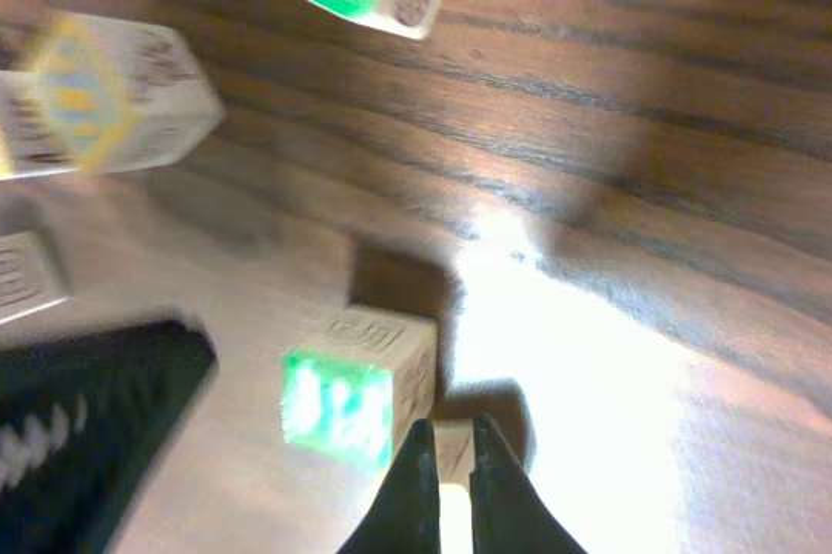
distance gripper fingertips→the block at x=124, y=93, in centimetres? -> ~11.2cm.
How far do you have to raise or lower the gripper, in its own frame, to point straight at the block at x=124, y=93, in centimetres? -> Up 6.1cm.
